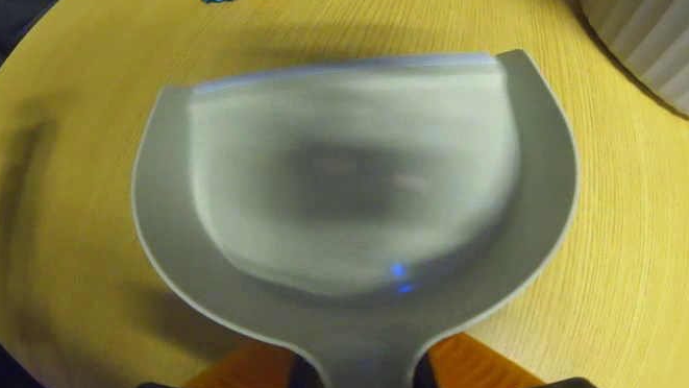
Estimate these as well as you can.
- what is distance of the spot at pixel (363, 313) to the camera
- That's 13.2 centimetres.
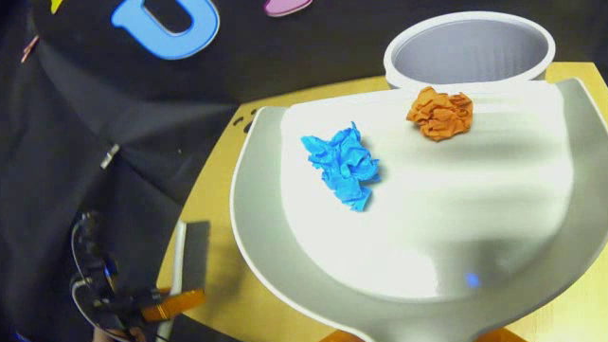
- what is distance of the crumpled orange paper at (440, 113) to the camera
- That's 14.1 centimetres.
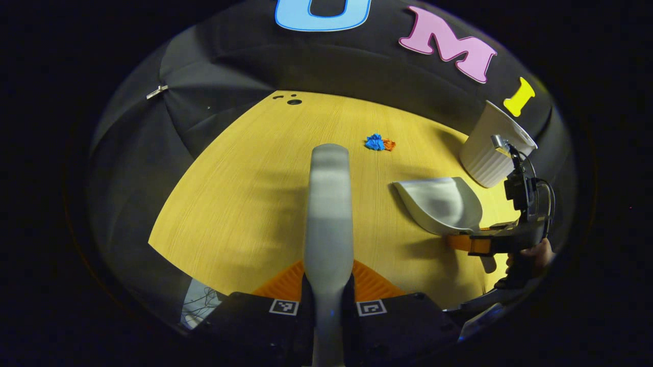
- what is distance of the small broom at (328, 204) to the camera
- That's 12.1 centimetres.
